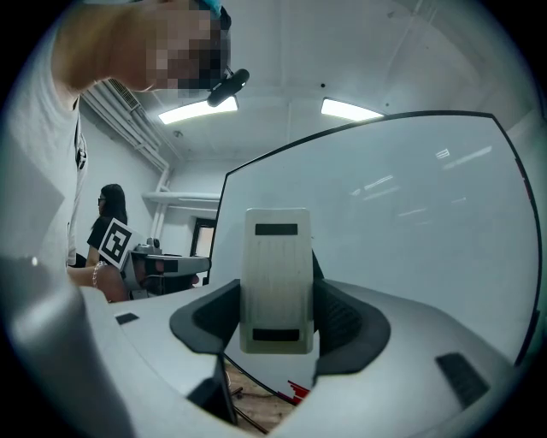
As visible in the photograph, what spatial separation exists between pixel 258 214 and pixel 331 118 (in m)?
2.281

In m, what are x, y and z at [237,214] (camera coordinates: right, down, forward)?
(-0.162, -0.015, 0.531)

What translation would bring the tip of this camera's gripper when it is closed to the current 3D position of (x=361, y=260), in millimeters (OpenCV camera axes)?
(189, 38, 133)

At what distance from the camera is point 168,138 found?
198.3 cm

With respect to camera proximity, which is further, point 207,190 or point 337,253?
point 207,190

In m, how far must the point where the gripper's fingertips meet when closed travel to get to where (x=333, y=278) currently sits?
0.225

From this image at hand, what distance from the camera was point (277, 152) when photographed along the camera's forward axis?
1.581 feet

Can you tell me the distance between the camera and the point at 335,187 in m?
0.313

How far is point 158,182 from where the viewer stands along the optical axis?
2239mm

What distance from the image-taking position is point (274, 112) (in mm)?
1614

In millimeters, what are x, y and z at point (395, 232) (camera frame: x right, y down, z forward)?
(246, 30, 209)

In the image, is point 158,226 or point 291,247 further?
point 158,226

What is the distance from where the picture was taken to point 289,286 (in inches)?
3.32

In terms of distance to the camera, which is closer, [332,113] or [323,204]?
[323,204]

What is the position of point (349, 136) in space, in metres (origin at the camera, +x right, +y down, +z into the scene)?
(0.221, -0.242, 0.316)

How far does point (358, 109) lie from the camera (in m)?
1.035

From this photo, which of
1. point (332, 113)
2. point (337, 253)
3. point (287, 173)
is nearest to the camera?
point (337, 253)

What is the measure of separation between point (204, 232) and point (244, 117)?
231.9 centimetres

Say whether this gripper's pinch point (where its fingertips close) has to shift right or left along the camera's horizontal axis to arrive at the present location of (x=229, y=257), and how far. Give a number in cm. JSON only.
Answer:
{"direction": "left", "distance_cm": 18.0}

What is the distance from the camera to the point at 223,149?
240.1 centimetres

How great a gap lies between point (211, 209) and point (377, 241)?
257.0 cm

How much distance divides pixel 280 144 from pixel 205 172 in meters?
1.632

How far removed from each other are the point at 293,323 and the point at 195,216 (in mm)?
2926

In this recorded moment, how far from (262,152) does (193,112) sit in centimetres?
148.1

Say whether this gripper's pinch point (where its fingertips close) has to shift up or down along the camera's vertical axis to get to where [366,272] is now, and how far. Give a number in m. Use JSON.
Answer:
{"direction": "down", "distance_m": 0.061}

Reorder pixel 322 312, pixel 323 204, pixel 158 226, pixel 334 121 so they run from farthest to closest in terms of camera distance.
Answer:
pixel 158 226, pixel 334 121, pixel 323 204, pixel 322 312

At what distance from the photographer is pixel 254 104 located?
1509mm
